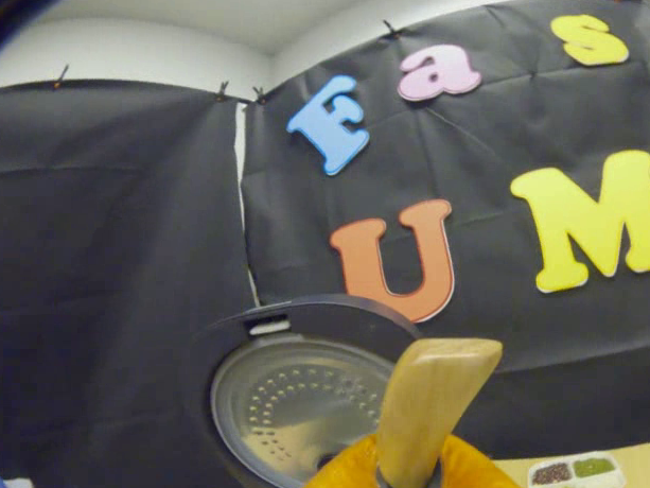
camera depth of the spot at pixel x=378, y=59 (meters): 0.974
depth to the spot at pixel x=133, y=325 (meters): 0.690
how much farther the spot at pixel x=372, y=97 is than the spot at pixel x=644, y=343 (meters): 0.528
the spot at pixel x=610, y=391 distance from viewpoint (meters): 0.433
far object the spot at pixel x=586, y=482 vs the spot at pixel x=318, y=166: spot at pixel x=318, y=166
